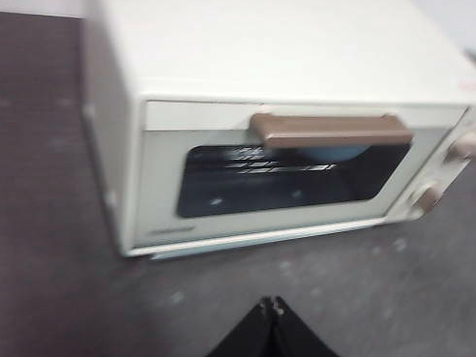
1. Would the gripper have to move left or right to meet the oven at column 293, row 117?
Pretty sure it's right.
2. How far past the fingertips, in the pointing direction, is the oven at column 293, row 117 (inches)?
8.9 in from the fingertips.
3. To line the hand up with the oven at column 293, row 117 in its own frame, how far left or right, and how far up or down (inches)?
Move the gripper 0.6 in right and 1.2 in up.
